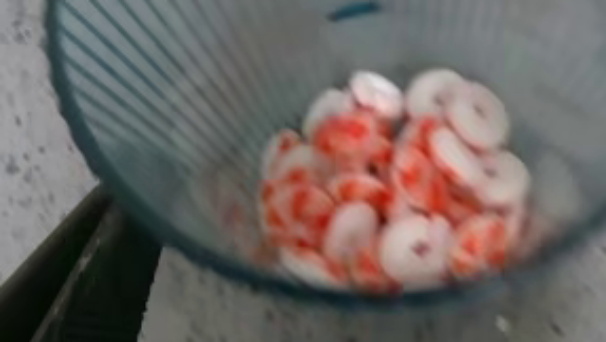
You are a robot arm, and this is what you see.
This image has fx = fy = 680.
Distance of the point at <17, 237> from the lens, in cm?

~19.7 cm.

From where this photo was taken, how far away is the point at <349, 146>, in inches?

~6.5 in.

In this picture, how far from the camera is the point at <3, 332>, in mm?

~84 mm.

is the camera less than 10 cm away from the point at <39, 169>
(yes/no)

No.

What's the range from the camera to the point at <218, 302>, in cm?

~18.3 cm.

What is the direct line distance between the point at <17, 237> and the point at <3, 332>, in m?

~0.121 m.

